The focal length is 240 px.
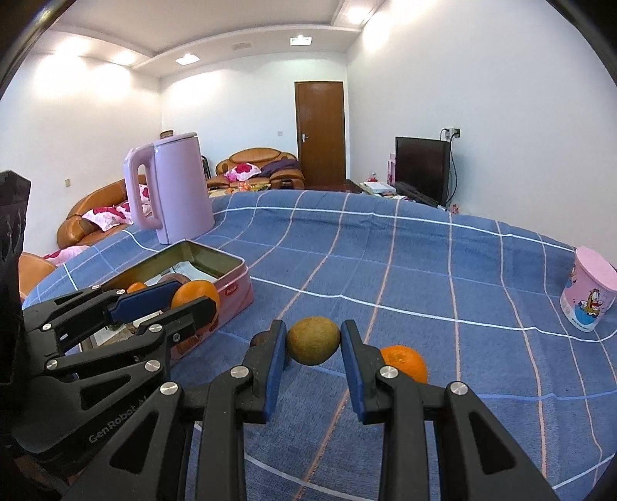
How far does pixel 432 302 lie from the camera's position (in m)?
0.241

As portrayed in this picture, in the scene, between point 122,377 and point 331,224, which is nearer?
point 122,377

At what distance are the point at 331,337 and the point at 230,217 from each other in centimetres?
43.8

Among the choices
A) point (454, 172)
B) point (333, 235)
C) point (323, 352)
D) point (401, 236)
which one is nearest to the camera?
point (323, 352)

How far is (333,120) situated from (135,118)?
3.517m

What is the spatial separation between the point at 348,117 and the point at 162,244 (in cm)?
433.2

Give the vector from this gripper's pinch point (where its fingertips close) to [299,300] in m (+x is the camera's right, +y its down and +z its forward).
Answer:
(-0.014, 0.002, 0.130)

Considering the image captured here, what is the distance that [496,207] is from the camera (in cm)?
100.4

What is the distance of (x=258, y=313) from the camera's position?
0.793 feet

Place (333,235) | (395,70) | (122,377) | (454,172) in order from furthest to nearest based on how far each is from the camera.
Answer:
1. (395,70)
2. (454,172)
3. (333,235)
4. (122,377)

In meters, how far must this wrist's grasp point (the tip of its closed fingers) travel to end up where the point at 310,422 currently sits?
0.073

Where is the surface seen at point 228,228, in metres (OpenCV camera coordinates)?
(-0.169, -0.075, 0.459)

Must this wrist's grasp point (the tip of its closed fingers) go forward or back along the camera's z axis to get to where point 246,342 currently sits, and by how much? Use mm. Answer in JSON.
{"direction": "forward", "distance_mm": 77}

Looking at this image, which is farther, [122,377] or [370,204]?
[370,204]

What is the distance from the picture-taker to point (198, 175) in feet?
1.360

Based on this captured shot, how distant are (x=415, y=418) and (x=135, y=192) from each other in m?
0.470

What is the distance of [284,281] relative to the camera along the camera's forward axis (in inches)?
11.53

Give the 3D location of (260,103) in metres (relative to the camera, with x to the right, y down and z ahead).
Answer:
(-0.895, -2.857, 3.417)

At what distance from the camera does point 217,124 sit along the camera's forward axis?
3.483 metres

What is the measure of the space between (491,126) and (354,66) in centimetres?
317.4

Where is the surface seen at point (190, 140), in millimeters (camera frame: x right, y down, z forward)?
(-233, -241, 370)

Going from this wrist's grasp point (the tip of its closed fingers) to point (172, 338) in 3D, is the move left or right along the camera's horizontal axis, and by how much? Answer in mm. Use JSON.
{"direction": "left", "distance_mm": 73}

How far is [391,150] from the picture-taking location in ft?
7.543

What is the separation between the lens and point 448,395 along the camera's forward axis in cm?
6.1

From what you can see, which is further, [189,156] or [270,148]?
[270,148]

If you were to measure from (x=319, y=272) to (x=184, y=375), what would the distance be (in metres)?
0.203

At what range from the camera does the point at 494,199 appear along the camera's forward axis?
1008 mm
